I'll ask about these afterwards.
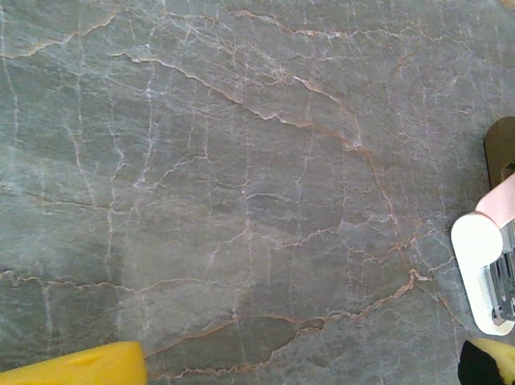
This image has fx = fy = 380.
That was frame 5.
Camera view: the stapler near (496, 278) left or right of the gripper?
Right.

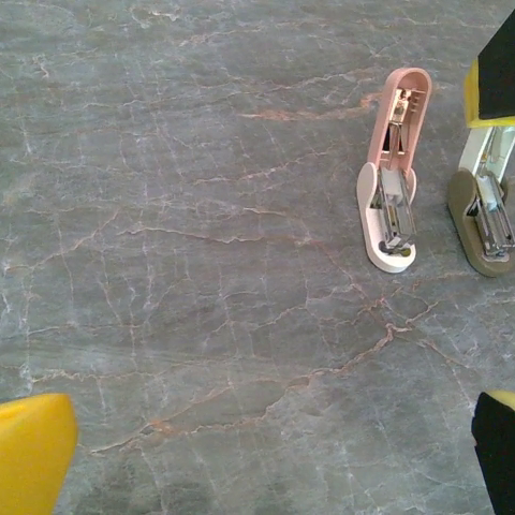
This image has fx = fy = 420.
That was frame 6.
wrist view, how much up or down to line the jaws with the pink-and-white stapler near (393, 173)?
Up: 0.8 cm.

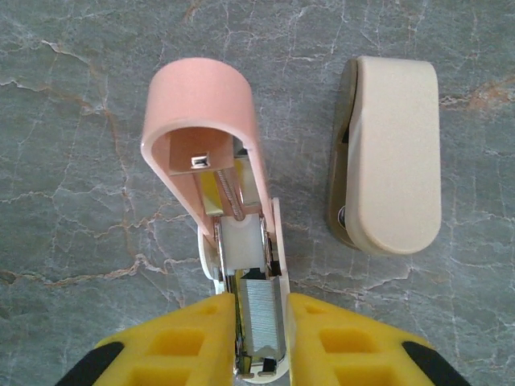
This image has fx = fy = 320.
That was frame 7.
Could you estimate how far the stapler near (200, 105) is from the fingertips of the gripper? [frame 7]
6.4 cm.

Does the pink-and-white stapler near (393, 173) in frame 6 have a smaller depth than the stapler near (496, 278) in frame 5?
No.

